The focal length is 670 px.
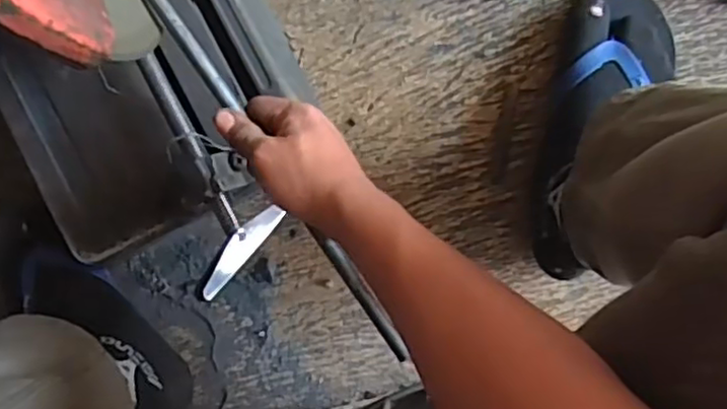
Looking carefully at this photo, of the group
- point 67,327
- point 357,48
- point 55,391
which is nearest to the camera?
point 55,391

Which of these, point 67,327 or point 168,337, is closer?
point 67,327

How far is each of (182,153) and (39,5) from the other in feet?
0.858

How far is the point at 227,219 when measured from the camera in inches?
22.20

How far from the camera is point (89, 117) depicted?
60.8 centimetres

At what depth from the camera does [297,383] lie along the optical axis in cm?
67.8

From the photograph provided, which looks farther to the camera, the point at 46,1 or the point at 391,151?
the point at 391,151

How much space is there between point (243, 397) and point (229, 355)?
1.75 inches

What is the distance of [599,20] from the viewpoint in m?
0.573

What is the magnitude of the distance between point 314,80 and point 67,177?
0.246m

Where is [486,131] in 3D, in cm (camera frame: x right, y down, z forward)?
(11.6, -7.0, 62.9)

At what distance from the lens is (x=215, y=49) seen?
1.914ft

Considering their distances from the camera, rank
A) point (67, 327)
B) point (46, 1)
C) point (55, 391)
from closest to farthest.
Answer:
point (46, 1) < point (55, 391) < point (67, 327)

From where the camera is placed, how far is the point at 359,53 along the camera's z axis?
633 mm

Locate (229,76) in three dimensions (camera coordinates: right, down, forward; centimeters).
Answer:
(-11.8, -11.4, 58.3)

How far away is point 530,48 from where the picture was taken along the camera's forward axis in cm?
61.4

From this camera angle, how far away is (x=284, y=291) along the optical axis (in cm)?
66.9

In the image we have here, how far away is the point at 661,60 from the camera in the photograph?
0.567 m

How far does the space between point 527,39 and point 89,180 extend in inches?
16.77

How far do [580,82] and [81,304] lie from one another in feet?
1.612

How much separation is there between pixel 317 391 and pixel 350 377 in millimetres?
36

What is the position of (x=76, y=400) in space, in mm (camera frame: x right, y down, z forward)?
(-224, 152, 534)
